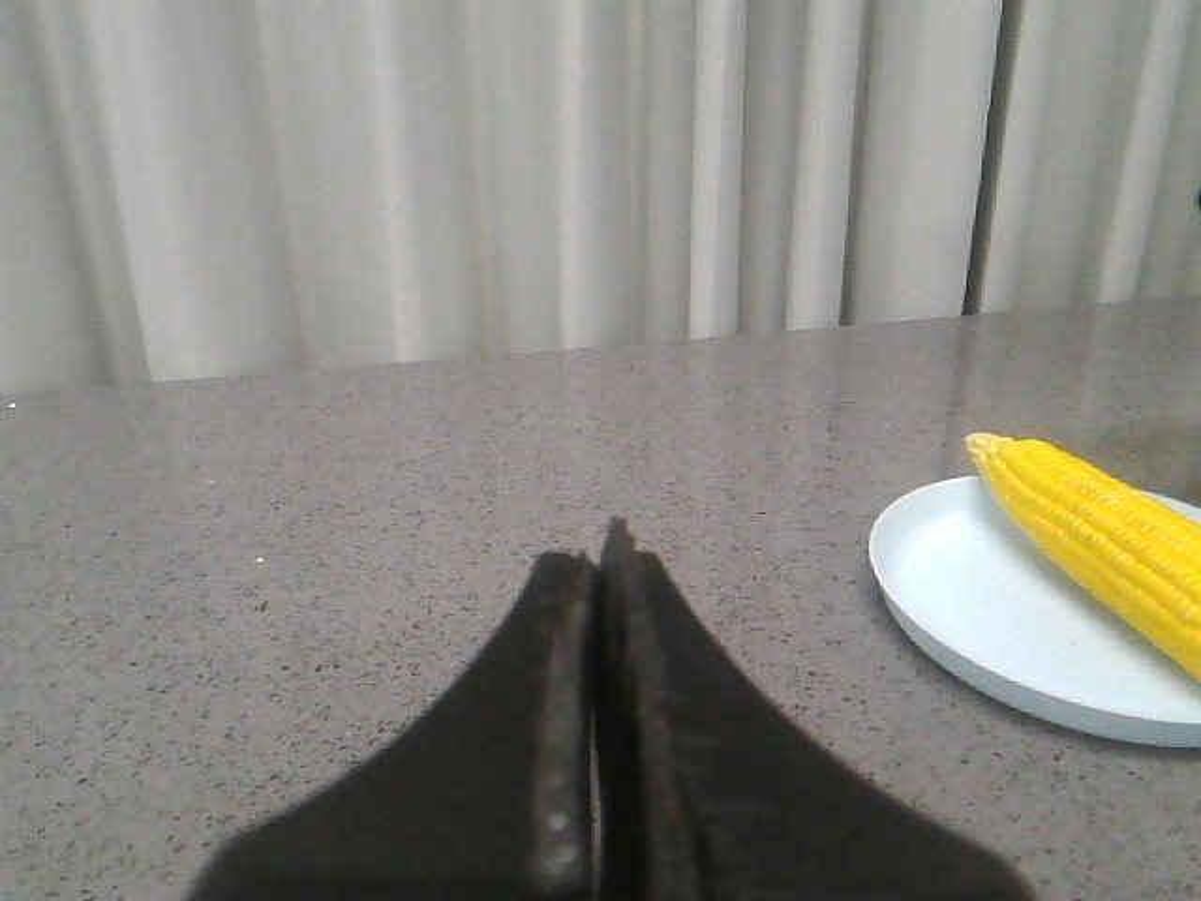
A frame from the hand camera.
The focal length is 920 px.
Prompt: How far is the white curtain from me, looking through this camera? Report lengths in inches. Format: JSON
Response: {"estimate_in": 25.7}

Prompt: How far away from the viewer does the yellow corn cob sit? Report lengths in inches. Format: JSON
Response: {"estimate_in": 14.7}

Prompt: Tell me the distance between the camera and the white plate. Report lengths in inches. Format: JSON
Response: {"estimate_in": 17.1}

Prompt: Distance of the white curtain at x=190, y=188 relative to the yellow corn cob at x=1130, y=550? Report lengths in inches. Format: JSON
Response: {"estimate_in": 24.1}

